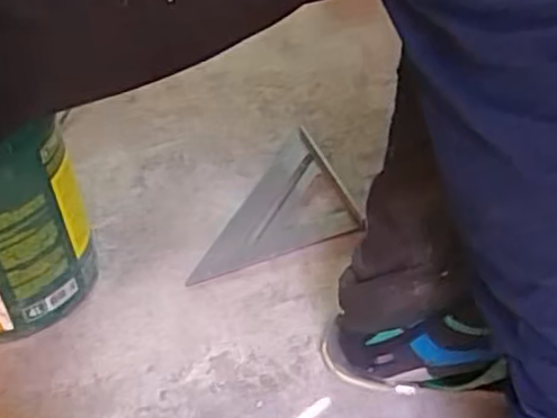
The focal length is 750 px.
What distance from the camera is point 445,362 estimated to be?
539 mm

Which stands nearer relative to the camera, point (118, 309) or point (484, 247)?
point (484, 247)

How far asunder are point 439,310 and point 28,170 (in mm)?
328

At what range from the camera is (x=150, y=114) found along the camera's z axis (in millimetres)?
906

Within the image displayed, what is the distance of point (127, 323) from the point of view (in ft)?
2.183

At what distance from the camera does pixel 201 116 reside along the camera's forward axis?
35.34 inches

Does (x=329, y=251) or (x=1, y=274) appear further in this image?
(x=329, y=251)

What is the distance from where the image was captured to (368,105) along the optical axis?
0.891 metres

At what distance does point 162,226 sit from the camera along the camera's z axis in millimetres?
758

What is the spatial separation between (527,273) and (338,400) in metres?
0.244

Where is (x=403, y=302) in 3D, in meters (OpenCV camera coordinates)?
(0.090, 0.068, 0.544)

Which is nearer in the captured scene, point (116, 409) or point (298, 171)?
point (116, 409)

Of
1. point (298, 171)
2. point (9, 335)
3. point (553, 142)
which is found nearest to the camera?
point (553, 142)

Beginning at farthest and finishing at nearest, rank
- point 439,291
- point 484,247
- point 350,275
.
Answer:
point 350,275, point 439,291, point 484,247

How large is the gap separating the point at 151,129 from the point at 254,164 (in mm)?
146

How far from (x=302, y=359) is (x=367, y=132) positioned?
0.322m

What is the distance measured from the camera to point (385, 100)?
2.965 ft

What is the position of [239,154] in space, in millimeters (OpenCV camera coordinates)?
(-44, -60, 838)

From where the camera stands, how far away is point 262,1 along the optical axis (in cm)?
51.2

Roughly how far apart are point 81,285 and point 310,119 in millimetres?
337

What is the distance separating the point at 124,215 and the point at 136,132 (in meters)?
0.141

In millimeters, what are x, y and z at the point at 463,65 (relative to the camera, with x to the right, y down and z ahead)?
(88, -69, 363)

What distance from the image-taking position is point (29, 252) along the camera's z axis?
24.32 inches
